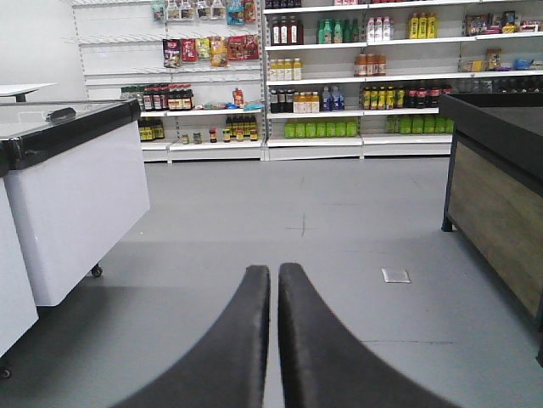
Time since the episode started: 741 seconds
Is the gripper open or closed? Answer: The gripper looks closed, with its two dark fingers almost touching.
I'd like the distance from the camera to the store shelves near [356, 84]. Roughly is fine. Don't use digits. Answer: three hundred ninety-five centimetres
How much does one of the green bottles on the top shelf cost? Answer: The photo doesn't show a readable price, so I can't tell what it costs.
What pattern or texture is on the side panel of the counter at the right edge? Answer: brown wood grain
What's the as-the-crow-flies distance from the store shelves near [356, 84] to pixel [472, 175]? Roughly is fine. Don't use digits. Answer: two hundred twenty-four centimetres
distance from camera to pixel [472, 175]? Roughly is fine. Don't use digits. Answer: one hundred ninety-one centimetres
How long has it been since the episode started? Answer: It has been 741 seconds since the episode started.
